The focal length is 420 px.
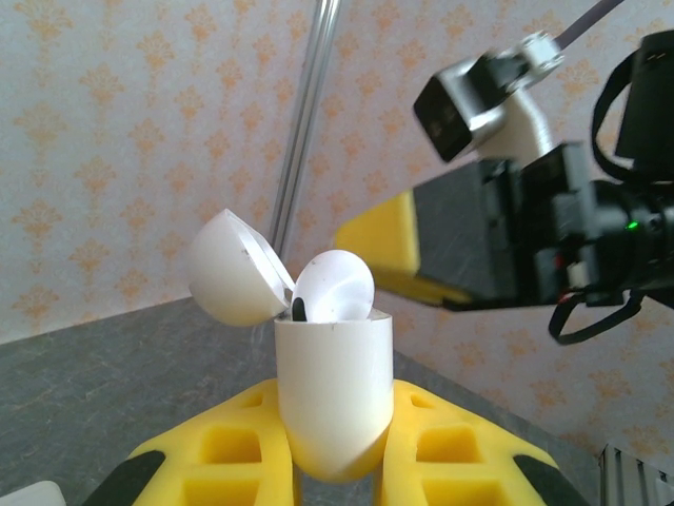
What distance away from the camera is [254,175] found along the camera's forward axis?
85.5cm

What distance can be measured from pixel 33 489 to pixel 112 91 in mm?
481

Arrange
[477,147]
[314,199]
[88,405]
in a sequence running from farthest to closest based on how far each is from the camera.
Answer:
[314,199] → [88,405] → [477,147]

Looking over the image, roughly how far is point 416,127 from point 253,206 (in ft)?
1.215

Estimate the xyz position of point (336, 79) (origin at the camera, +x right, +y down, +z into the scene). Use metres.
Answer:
(0.009, -0.358, 0.849)

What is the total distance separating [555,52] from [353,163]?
66.4 centimetres

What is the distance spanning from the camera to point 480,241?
0.551 ft

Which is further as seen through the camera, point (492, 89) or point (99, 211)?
point (99, 211)

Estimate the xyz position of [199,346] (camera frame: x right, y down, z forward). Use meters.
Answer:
(-0.206, 0.143, 0.642)

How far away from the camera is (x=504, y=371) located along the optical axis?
0.735m

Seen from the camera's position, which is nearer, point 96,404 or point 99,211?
point 96,404

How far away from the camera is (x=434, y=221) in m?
0.167

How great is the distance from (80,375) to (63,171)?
0.272 meters

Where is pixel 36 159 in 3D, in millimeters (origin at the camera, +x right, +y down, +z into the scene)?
(-377, -120, 523)

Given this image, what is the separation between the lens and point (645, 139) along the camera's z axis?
0.649ft

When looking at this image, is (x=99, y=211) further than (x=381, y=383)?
Yes

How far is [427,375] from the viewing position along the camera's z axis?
72.9 cm

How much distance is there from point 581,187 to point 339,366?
5.68 inches

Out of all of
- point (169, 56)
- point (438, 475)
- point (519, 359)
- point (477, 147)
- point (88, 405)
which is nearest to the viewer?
point (438, 475)

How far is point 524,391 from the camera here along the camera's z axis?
721 millimetres

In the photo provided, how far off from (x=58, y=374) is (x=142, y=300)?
0.231 m

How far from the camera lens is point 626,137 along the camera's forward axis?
206mm

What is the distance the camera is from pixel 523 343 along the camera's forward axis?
0.713 metres
